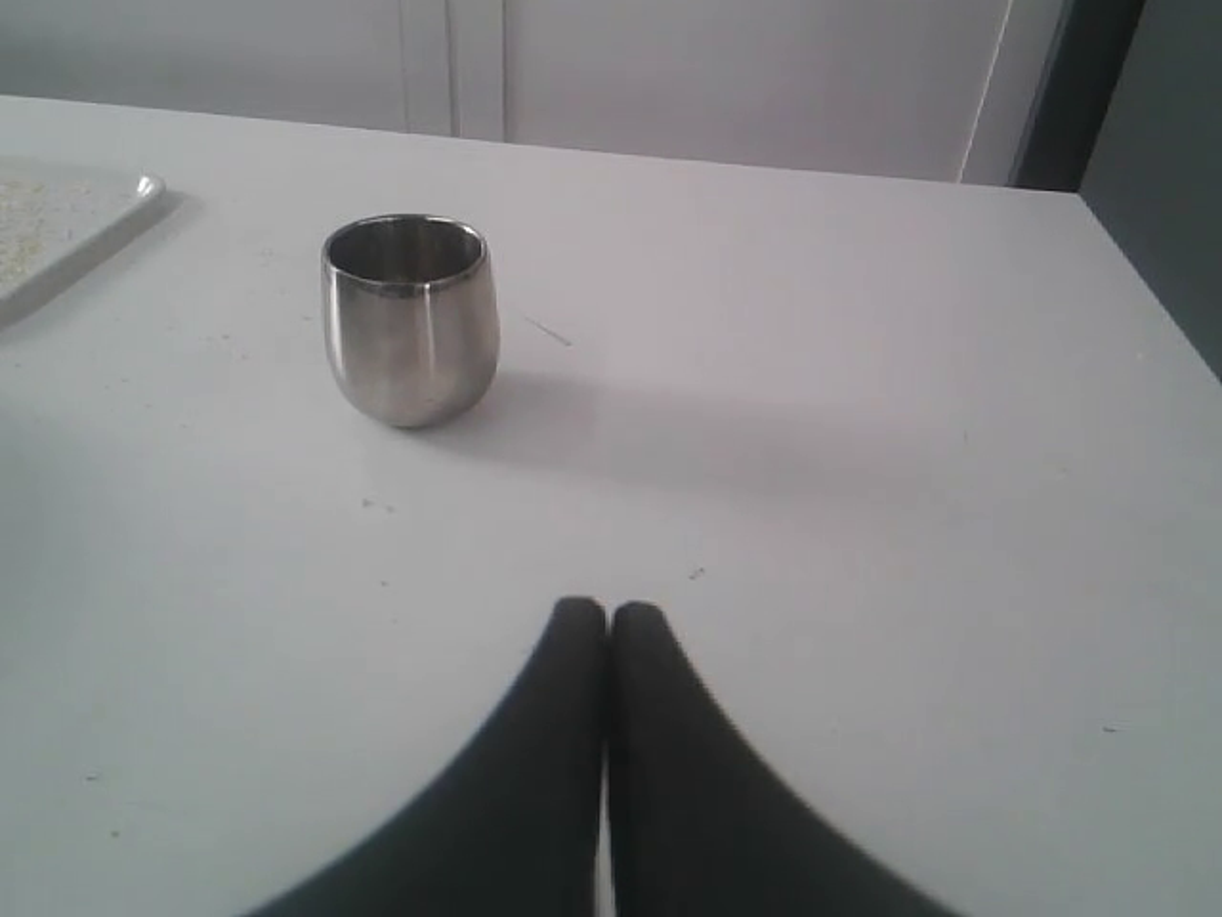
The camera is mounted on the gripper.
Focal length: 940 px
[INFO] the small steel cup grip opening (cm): 7.1
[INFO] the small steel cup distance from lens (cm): 36.9
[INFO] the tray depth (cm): 55.9
